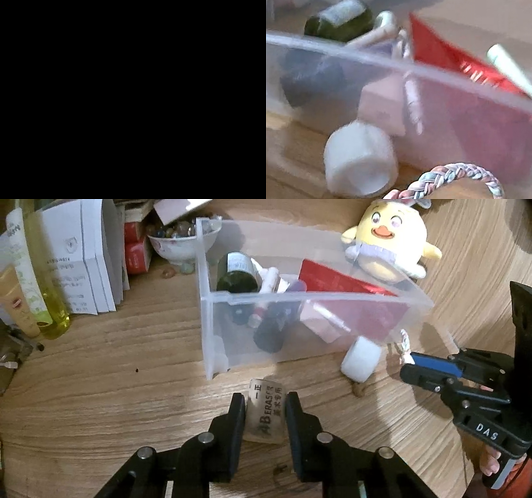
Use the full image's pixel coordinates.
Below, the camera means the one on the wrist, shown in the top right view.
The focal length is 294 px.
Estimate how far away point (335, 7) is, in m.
0.239
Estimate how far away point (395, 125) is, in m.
0.158
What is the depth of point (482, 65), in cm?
15.5
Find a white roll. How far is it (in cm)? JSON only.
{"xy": [358, 160], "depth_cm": 13.9}
